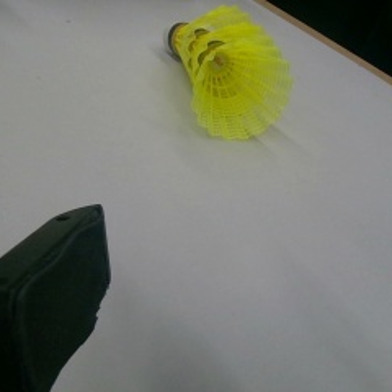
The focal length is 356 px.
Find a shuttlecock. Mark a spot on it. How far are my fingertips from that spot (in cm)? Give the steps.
Where the fingertips would meet: pixel (265, 223), depth ~ 11.2 cm
Shuttlecock: pixel (232, 72), depth ~ 23.7 cm
Forward = object depth - fingertip depth = 23.7 - 11.2 = 12.5 cm
Right of the fingertips ~ -1.2 cm
Down from the fingertips ~ -9.1 cm
Total distance = sqrt(forward**2 + right**2 + down**2) = sqrt(12.5**2 + (-1.2)**2 + (-9.1)**2) = 15.5 cm
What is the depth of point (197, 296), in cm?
14.9
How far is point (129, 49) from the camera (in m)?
0.287
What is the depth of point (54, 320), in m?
0.067
